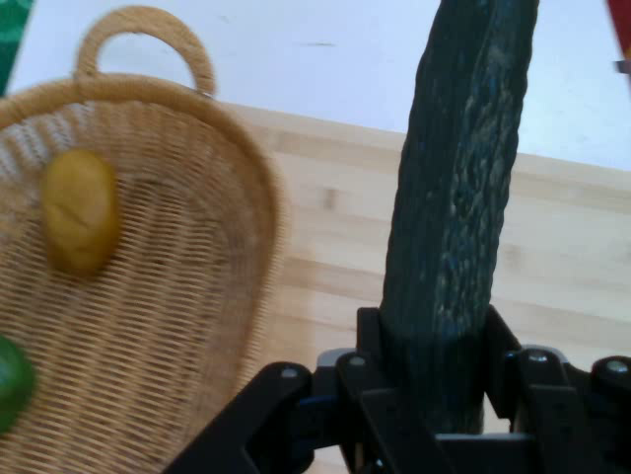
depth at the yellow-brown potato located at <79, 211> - 40.8 cm
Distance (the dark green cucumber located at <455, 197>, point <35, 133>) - 39.8 cm
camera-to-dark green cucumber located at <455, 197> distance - 15.2 cm
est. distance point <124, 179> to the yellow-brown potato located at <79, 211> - 8.0 cm
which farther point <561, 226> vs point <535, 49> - point <535, 49>
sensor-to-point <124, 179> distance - 48.2 cm
